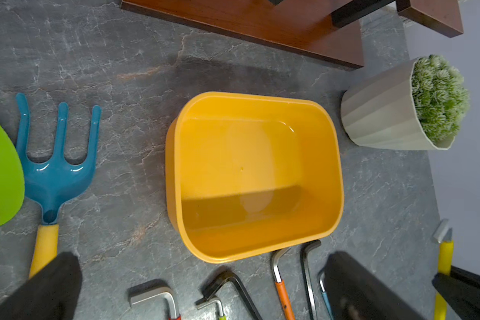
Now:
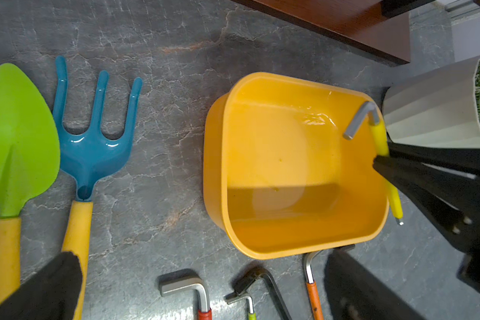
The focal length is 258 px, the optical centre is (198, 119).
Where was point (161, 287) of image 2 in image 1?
[130, 298]
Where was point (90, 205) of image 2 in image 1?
[55, 228]
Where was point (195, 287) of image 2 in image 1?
[164, 296]
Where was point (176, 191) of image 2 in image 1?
[141, 207]
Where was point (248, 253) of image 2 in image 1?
[206, 260]
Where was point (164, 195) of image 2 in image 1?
[130, 212]
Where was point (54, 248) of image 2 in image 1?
[24, 272]
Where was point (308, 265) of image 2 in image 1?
[275, 265]
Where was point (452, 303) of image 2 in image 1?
[424, 289]
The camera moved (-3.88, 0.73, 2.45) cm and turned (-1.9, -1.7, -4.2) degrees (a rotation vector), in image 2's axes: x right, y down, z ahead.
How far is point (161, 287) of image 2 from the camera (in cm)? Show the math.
Same point in image 1: (130, 298)
Lens distortion: small, but non-square pixels can throw off triangulation
Estimated depth ≈ 24.8 cm
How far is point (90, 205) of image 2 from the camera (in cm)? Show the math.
Same point in image 1: (55, 228)
Lens distortion: small, but non-square pixels can throw off triangulation
Estimated depth ≈ 21.9 cm
